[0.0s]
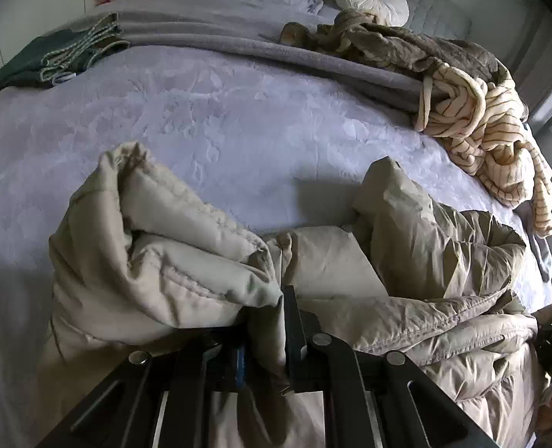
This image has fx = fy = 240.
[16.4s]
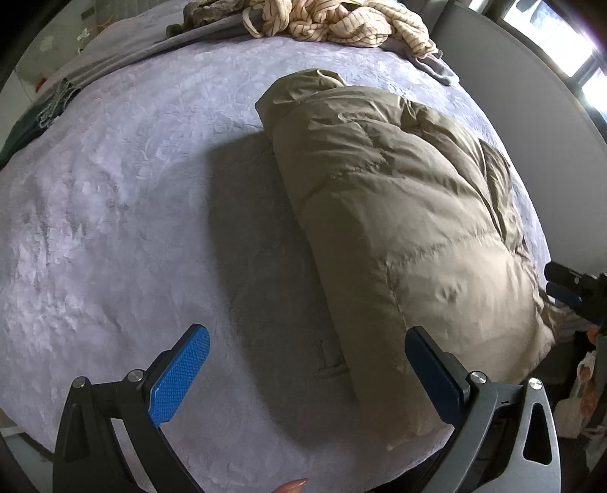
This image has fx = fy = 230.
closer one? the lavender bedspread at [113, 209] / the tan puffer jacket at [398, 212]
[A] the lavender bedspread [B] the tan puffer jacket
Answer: [B]
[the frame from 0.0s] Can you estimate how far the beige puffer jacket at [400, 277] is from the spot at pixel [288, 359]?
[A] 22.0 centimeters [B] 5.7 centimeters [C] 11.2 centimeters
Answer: [C]
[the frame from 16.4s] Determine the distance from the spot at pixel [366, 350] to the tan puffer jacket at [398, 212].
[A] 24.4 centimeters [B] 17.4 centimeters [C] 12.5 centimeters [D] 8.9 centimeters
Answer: [D]
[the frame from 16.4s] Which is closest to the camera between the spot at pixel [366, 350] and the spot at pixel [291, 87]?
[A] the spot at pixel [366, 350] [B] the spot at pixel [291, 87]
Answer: [A]
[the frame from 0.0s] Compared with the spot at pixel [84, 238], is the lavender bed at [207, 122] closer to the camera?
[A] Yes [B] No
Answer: [B]
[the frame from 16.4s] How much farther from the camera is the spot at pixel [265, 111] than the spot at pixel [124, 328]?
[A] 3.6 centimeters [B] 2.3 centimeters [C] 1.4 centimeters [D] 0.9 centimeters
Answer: [A]
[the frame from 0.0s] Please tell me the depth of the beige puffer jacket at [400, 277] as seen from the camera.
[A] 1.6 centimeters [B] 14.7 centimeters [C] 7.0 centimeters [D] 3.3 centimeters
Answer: [B]
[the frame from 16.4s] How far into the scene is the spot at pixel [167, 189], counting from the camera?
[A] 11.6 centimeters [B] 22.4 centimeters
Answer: [B]
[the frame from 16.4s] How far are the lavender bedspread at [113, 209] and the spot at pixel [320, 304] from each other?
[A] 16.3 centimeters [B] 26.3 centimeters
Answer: [B]
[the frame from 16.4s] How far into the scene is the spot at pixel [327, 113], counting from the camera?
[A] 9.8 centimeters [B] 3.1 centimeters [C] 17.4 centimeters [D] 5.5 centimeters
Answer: [C]
